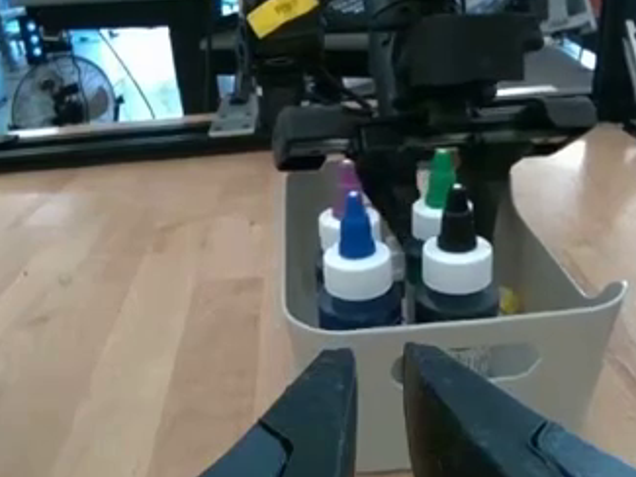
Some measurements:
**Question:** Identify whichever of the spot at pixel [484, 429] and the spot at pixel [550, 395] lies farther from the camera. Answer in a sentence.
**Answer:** The more distant is the spot at pixel [550, 395].

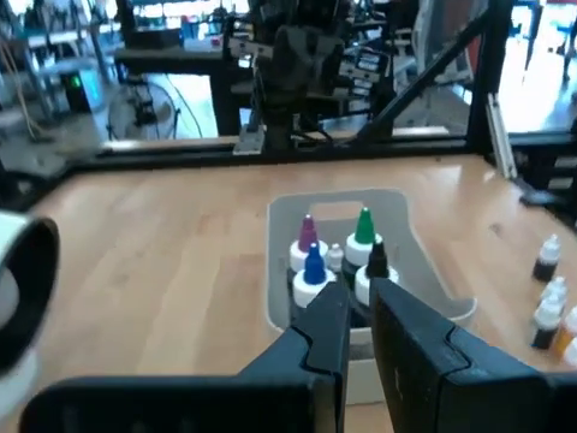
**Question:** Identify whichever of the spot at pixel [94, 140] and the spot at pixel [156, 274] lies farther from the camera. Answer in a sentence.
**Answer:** The more distant is the spot at pixel [94, 140].

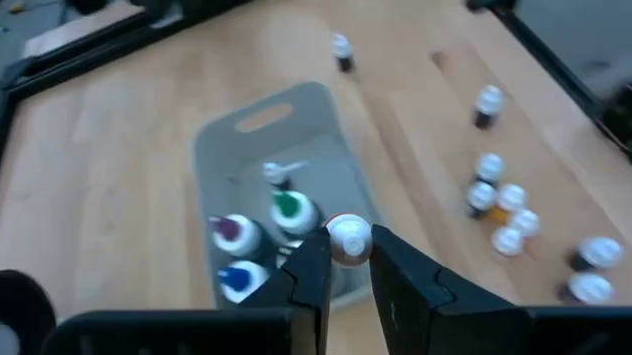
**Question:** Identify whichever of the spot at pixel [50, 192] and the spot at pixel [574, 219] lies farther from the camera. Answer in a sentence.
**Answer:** The more distant is the spot at pixel [50, 192].

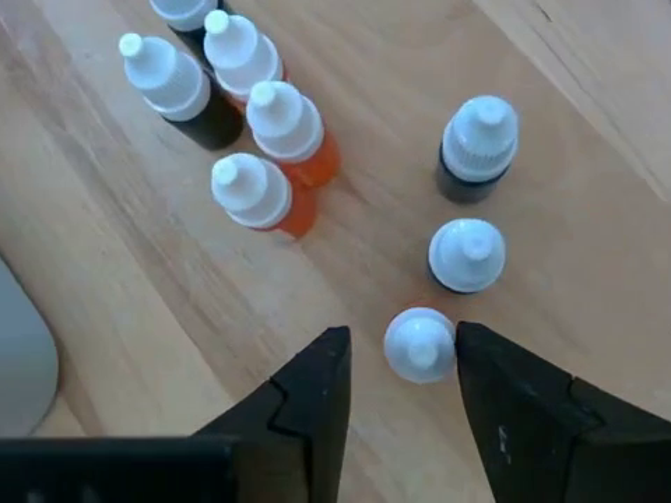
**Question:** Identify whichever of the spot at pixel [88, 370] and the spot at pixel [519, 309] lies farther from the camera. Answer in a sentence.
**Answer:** The more distant is the spot at pixel [88, 370].

